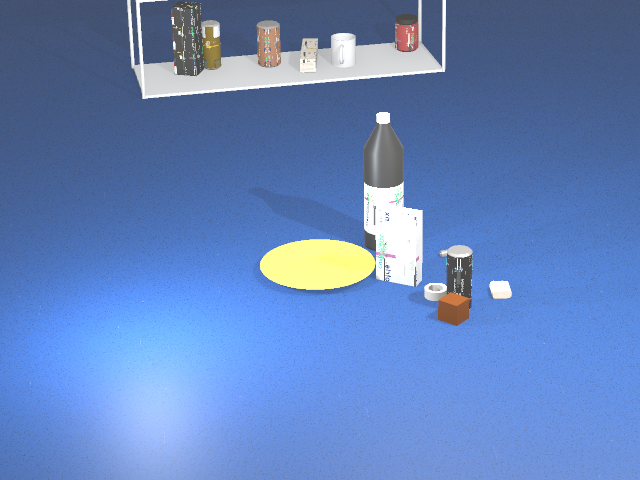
Say how far the point at (503, 358) is from the can @ (459, 271). In cm, please. No need to be exact.
23 centimetres.
Tell me how far into the scene the plate @ (317, 264) sits, measured from the camera. In cm, please. No need to be exact.
385 centimetres.
camera to the can @ (459, 271) distance pls
In cm, please. No need to be exact.
360 centimetres.
How far is the point at (457, 277) from me, looking through this camera in cm? No need to be exact.
360 centimetres.
Tell me how far into the scene the charger @ (500, 289) sits, measured from the camera. In cm, please. No need to be exact.
369 centimetres.
Let me know the depth of the point at (27, 108). In cm, please. No need to be exact.
478 centimetres.
Checking: how far is the bottle @ (381, 174) from my camera right now in cm? No need to be exact.
384 centimetres.
How far do you reckon the plate @ (317, 264) is from the bottle @ (381, 174) in cm? No need to be exact.
24 centimetres.
